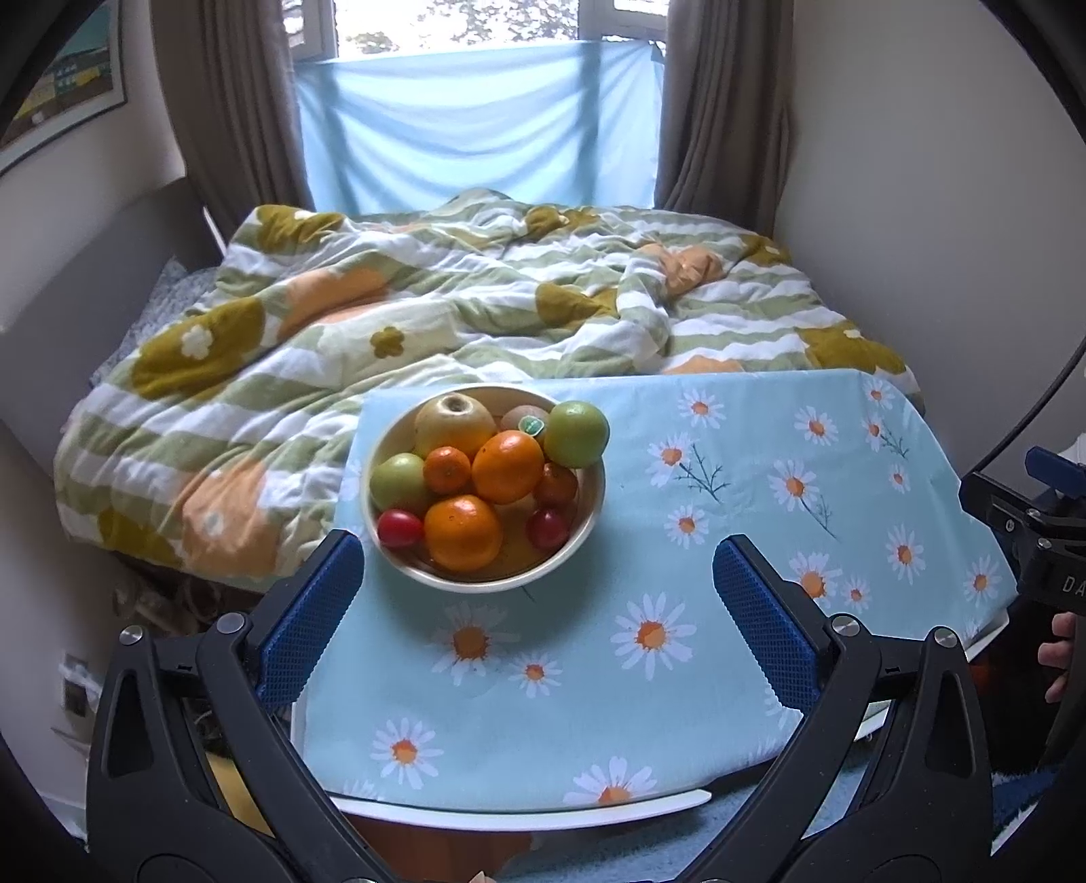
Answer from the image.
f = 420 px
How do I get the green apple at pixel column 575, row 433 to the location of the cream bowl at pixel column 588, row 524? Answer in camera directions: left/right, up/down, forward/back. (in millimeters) right by 8 mm, down by 66 mm and back by 17 mm
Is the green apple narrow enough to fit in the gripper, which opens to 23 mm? no
